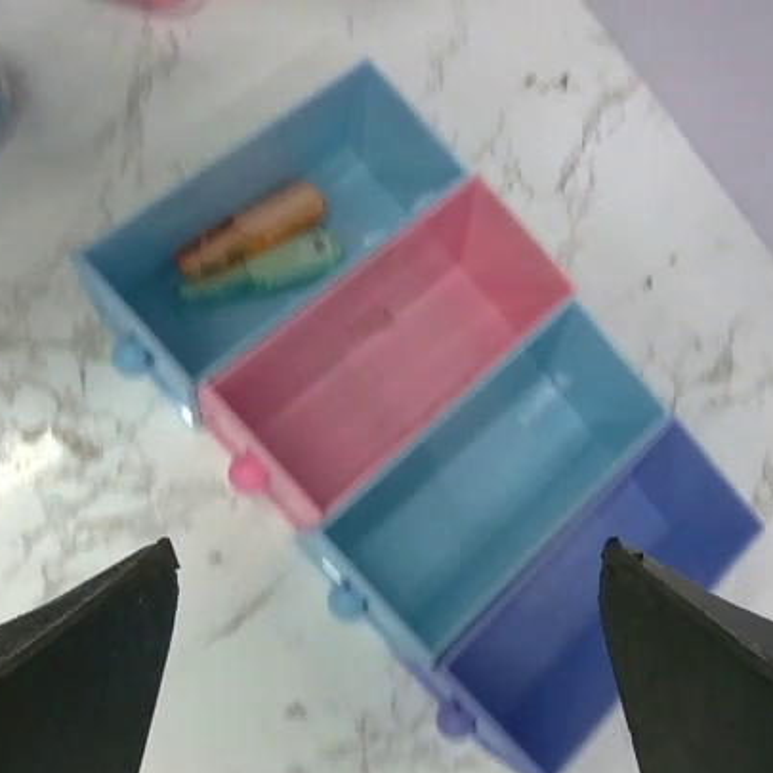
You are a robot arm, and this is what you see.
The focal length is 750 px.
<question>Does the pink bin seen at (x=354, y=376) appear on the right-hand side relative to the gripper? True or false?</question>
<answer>false</answer>
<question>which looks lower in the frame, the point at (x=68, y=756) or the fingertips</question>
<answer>the point at (x=68, y=756)</answer>
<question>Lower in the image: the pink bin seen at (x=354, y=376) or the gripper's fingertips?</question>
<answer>the gripper's fingertips</answer>
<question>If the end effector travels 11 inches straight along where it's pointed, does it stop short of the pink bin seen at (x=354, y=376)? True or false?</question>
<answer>false</answer>
